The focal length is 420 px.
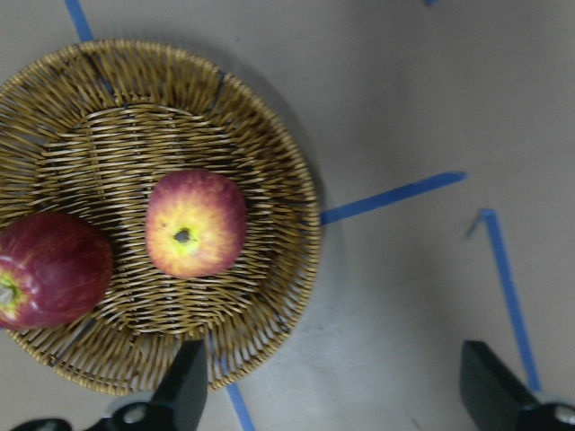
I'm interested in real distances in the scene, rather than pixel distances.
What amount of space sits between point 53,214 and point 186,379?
8.22 inches

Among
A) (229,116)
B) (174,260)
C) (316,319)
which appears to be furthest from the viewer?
(316,319)

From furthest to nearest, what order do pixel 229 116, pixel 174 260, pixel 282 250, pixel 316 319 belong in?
1. pixel 316 319
2. pixel 282 250
3. pixel 229 116
4. pixel 174 260

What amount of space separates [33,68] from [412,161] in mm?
263

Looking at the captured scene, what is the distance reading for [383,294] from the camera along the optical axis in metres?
0.330

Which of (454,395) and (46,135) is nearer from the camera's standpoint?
(46,135)

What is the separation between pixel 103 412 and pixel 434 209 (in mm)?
323

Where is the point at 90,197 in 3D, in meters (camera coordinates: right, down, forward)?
(-0.151, -0.012, 0.311)

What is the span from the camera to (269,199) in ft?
1.022

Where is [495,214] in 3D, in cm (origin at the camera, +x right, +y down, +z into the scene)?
(15.5, 0.0, 31.5)

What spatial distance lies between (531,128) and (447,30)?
94 mm

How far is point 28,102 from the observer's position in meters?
0.275

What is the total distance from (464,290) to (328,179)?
5.53 inches

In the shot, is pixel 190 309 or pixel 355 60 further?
pixel 190 309

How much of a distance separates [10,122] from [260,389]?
27.4cm

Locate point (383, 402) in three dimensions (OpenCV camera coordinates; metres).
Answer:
(0.077, 0.158, 0.349)

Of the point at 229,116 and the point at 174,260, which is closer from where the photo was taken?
the point at 174,260

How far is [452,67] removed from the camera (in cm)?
29.5

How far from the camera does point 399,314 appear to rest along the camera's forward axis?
13.14 inches

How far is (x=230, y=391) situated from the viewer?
35.0 cm

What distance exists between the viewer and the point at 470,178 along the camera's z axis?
31.1 centimetres

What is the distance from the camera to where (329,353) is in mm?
341

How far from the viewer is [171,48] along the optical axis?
0.854 ft
